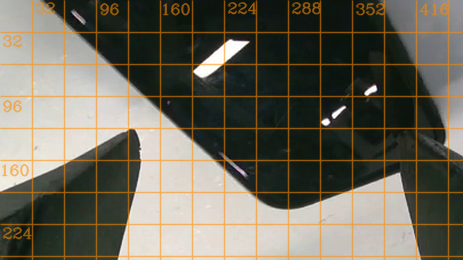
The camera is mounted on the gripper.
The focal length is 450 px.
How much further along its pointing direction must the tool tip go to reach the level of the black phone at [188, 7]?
1.9cm

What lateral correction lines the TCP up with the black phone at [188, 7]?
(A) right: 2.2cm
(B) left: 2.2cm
B

